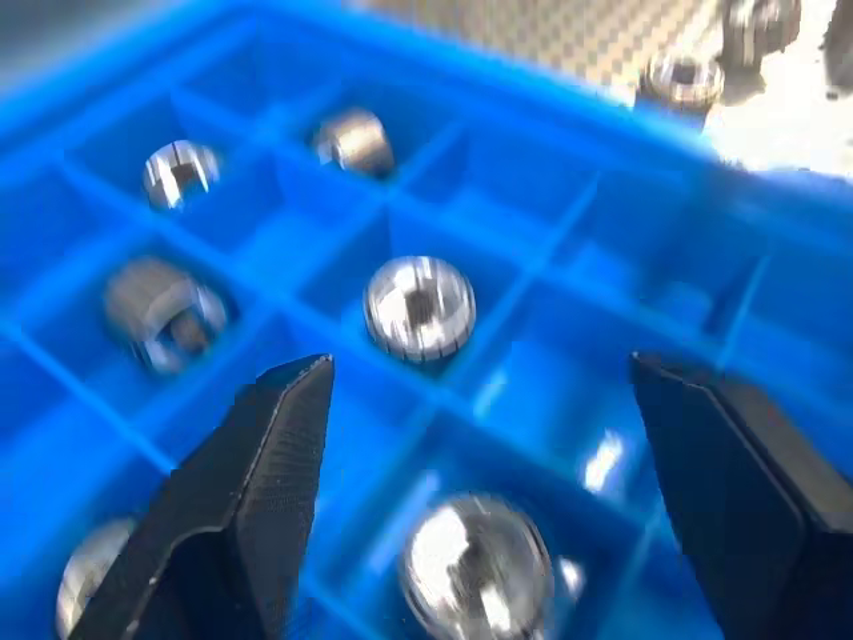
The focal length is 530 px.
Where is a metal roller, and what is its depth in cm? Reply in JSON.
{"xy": [169, 319], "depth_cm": 16.0}
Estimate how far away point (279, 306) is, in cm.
15.5
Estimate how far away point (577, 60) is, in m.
0.293
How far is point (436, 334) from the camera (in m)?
0.161
